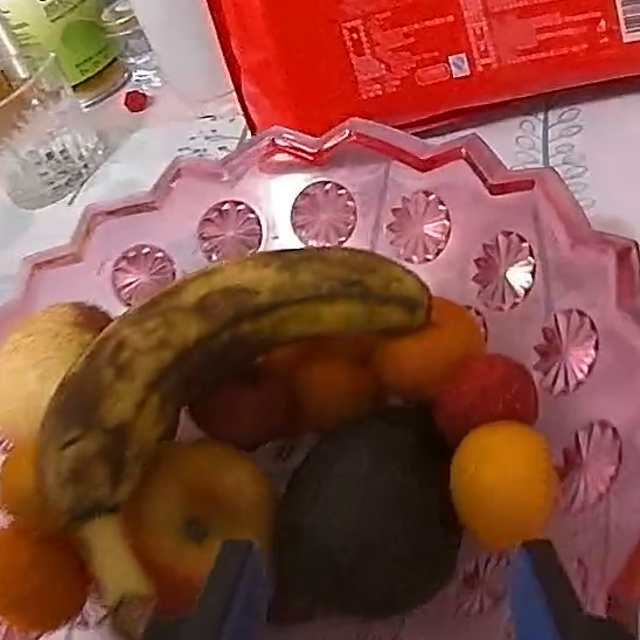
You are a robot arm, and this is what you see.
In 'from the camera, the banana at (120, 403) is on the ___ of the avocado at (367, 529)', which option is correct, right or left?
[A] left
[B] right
A
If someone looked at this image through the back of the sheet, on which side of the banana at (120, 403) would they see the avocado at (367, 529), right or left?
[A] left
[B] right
A
